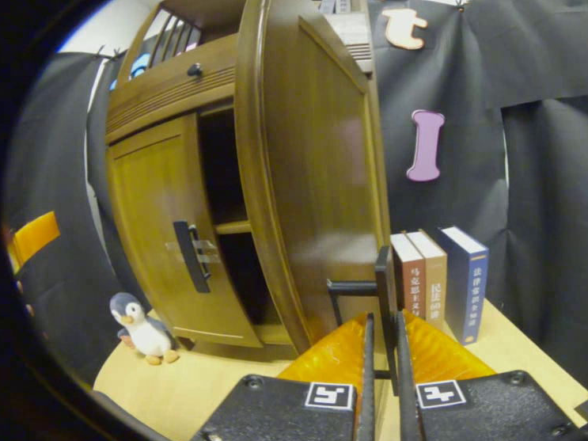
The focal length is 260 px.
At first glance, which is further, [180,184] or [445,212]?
[445,212]

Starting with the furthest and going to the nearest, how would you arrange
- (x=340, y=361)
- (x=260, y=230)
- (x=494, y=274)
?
1. (x=494, y=274)
2. (x=260, y=230)
3. (x=340, y=361)

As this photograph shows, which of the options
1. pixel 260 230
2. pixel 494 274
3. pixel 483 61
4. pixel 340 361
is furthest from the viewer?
pixel 494 274

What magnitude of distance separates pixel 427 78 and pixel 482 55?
328 millimetres

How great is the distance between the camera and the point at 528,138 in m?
0.567

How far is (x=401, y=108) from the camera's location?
0.837 meters

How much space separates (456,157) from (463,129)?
14.5 cm

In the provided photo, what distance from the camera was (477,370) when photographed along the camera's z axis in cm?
5.8

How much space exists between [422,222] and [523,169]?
0.514m

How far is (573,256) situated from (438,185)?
0.641 meters

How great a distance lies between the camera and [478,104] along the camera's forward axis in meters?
0.758

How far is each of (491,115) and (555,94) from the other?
428 millimetres

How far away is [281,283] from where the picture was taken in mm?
132

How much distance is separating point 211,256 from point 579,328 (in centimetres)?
107.8

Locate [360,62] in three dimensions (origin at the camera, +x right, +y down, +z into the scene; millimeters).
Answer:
(74, -260, 292)

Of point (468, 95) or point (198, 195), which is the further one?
point (468, 95)

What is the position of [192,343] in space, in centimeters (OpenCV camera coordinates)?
(-33.5, 39.4, 63.2)

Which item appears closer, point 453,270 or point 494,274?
point 453,270

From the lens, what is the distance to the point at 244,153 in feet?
0.369

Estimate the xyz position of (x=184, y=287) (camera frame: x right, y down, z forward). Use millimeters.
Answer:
(-240, 153, 483)

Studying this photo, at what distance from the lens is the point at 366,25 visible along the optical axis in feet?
0.910

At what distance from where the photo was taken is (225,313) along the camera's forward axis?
1.574ft

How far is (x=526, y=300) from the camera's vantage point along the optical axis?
684 millimetres
